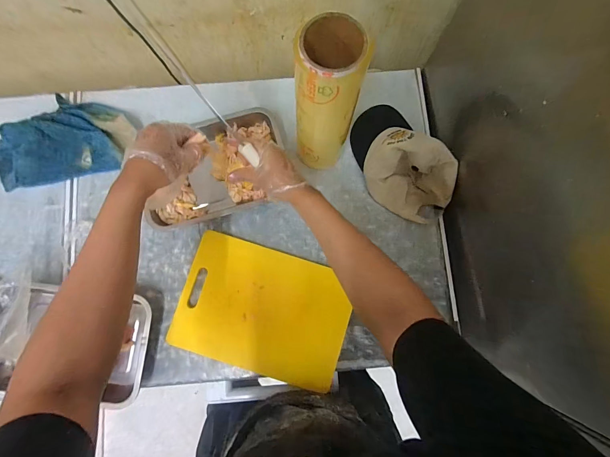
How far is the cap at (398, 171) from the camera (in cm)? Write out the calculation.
Edge pixels: (351, 129), (450, 200)
Actual span ≈ 26.1 cm
Span in the image = √((450 - 351)² + (200 - 129)²) = 122 px
Focal length ≈ 300 px
Depth = focal length × actual span / span in the image = 300 × 26.1 / 122 = 64.2 cm
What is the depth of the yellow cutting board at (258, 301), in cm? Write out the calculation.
Edge pixels: (183, 287), (344, 340)
Actual span ≈ 34.8 cm
Span in the image = √((344 - 183)² + (340 - 287)²) = 169 px
Depth = focal length × actual span / span in the image = 300 × 34.8 / 169 = 61.8 cm
